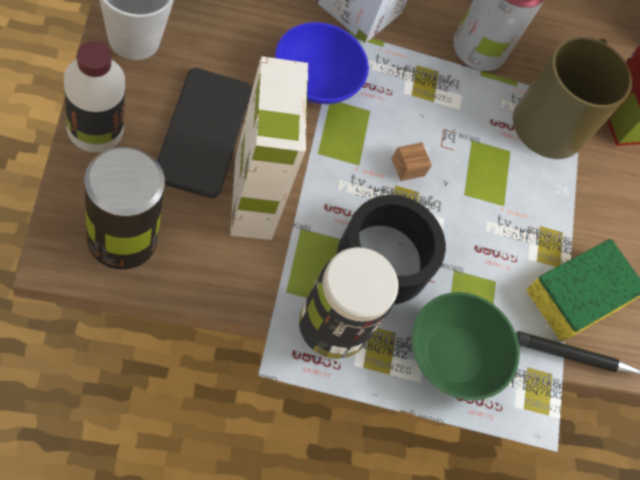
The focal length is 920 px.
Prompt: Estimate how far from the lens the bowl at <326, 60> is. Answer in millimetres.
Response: About 1012 mm.

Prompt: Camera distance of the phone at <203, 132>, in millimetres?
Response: About 936 mm.

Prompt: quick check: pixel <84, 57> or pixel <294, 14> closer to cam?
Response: Pixel <84, 57>.

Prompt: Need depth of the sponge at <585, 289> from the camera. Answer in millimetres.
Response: About 917 mm.

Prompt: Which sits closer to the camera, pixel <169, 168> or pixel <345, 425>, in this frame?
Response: Pixel <169, 168>.

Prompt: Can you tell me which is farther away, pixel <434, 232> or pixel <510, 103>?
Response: Pixel <510, 103>.

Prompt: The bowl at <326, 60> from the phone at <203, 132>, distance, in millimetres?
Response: About 172 mm.

